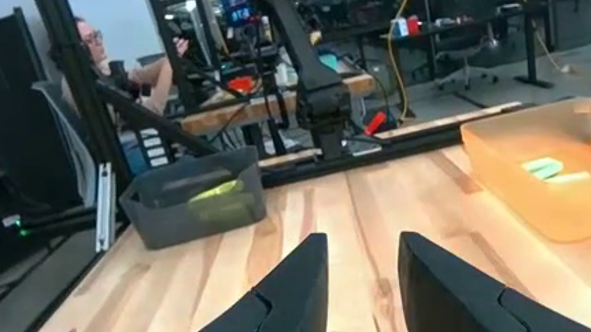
Q1. Find which of pixel x=269, y=107 and pixel x=4, y=129 lies farther from the camera.
A1. I think pixel x=4, y=129.

Q2. Depth reading at pixel x=189, y=177? Roughly is fine.
A2. Looks like 0.7 m.

Q3. Along the viewing direction, how far away is pixel x=67, y=258? Roughly is fine.
A3. I'd estimate 3.0 m.

Q4. What distance separates pixel x=207, y=184 from the camera? Roughly is fine.
A4. About 0.7 m from the camera.

Q5. What's nearer the camera in this picture, pixel x=527, y=72 or pixel x=407, y=268?
A5. Pixel x=407, y=268 is in front.

